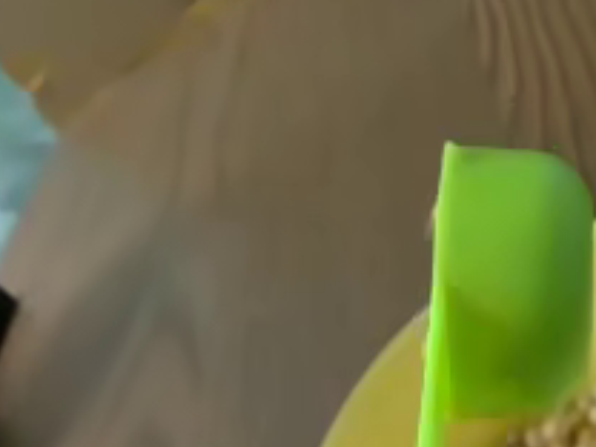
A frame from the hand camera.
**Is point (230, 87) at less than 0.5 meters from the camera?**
no

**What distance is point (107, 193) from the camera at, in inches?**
Close to 29.3 inches.

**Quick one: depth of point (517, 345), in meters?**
0.116 meters from the camera.

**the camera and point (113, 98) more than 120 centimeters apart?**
no

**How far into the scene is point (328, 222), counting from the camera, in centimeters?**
It's 47.5 centimeters away.

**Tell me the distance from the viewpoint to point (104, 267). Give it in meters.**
Approximately 0.631 meters.

